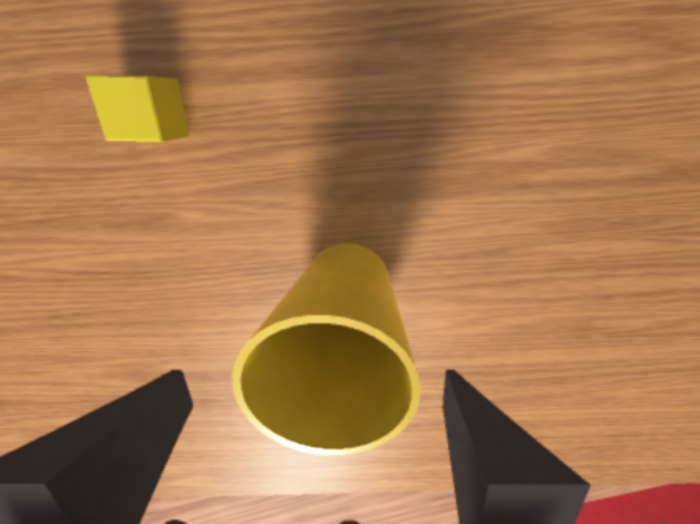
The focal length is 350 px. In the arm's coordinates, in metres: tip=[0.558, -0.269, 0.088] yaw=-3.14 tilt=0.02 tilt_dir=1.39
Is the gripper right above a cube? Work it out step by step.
Cube: at (138, 107)
Going straight down, the gripper lands at: (342, 273)
Error right in the image ≈ -0.078 m
Error up in the image ≈ 0.086 m
Image right, in the arm's axes = (cos(yaw), sin(yaw)) = (cos(-3.14), sin(-3.14)) = (-1.000, -0.002)
Image up, in the arm's axes = (-sin(yaw), cos(yaw)) = (0.002, -1.000)
Move = error right · image right + error up · image up = -0.078 · (-1.000, -0.002) + 0.086 · (0.002, -1.000) = (0.078, -0.086) m
Target = tip + move = (0.558, -0.269) + (0.078, -0.086) = (0.636, -0.355) m
Distance to move = √(0.078² + (-0.086)²) = 0.116 m
Lined up (within 0.02 m)? 0.116 ≥ 0.02, so no
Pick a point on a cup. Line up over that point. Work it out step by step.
Cup: at (331, 364)
Going straight down, the gripper lands at: (342, 273)
Error right in the image ≈ -0.003 m
Error up in the image ≈ -0.033 m
Image right, in the arm's axes = (cos(yaw), sin(yaw)) = (cos(-3.14), sin(-3.14)) = (-1.000, -0.002)
Image up, in the arm's axes = (-sin(yaw), cos(yaw)) = (0.002, -1.000)
Move = error right · image right + error up · image up = -0.003 · (-1.000, -0.002) + (-0.033) · (0.002, -1.000) = (0.003, 0.033) m
Target = tip + move = (0.558, -0.269) + (0.003, 0.033) = (0.561, -0.236) m
Distance to move = √(0.003² + 0.033²) = 0.033 m
Lined up already (within 0.02 m)? 0.033 ≥ 0.02, so no
